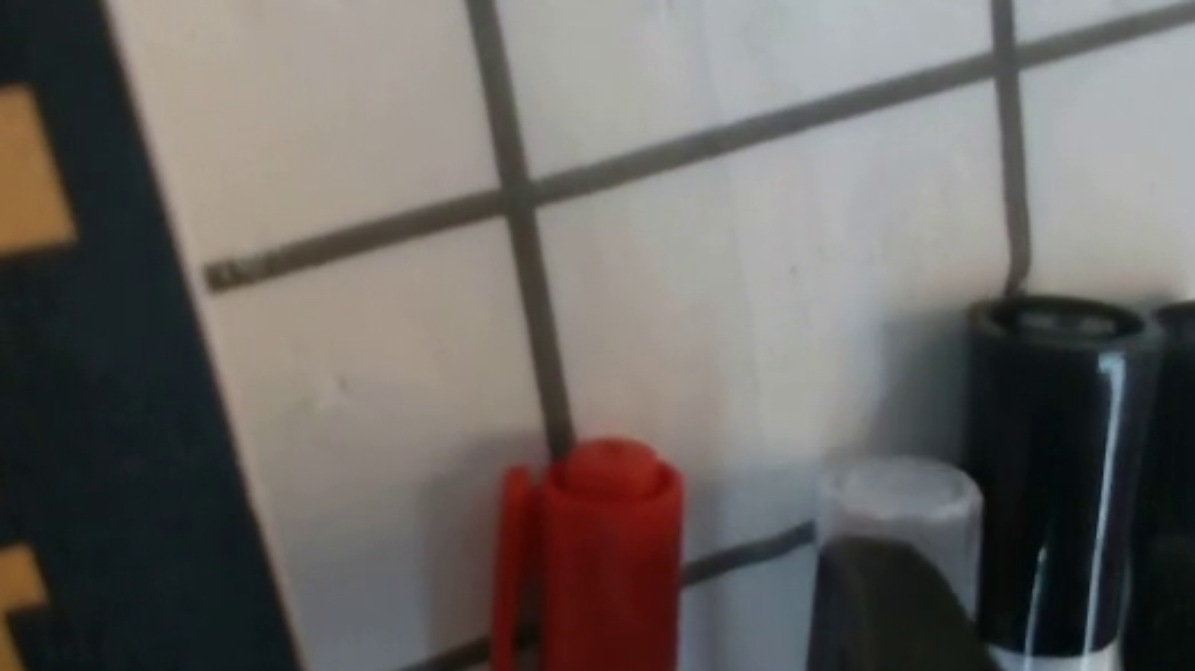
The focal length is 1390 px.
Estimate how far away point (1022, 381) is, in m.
0.128
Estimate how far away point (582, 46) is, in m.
0.118
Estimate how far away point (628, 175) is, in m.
0.122
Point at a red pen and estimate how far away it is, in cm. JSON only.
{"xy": [596, 532], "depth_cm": 11.7}
